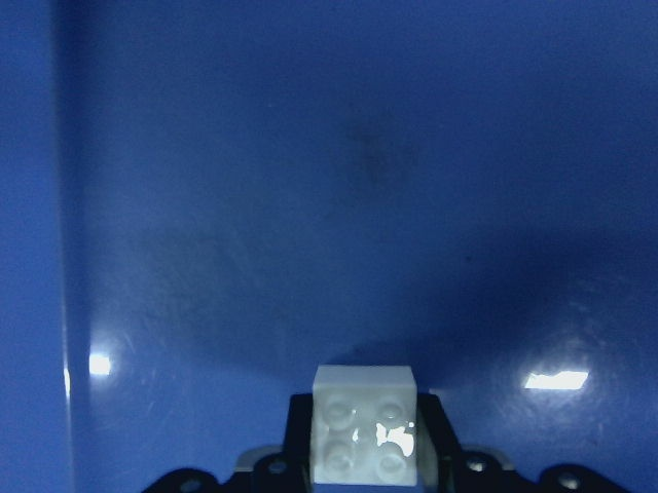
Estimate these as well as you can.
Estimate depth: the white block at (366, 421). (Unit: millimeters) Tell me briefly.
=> The depth of the white block at (366, 421) is 144 millimeters.
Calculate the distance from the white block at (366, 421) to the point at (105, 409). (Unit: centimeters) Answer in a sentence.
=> A string stretched from the white block at (366, 421) to the point at (105, 409) would measure 10.3 centimeters.
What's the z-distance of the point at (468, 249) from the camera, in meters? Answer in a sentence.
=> The distance between the lens and the point at (468, 249) is 0.160 meters.
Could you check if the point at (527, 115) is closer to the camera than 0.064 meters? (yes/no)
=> no
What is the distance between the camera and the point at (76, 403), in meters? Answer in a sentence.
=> The range from the camera to the point at (76, 403) is 0.180 meters.
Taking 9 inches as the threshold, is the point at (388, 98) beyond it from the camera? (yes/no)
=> no
